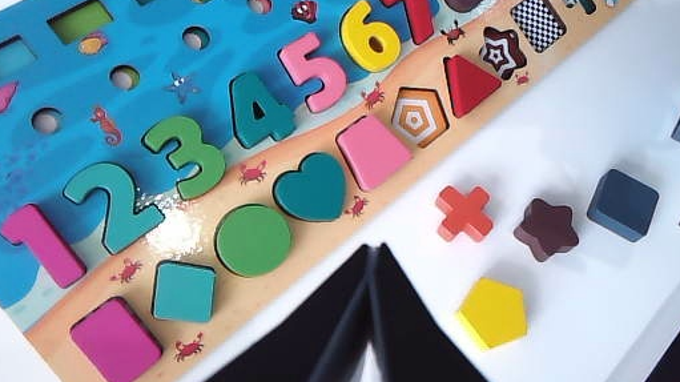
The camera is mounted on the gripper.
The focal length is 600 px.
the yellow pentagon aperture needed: 3.4 cm
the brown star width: 3.1 cm
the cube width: 3.4 cm
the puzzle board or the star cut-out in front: the puzzle board
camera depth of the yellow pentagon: 30.0 cm
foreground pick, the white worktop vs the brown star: the brown star
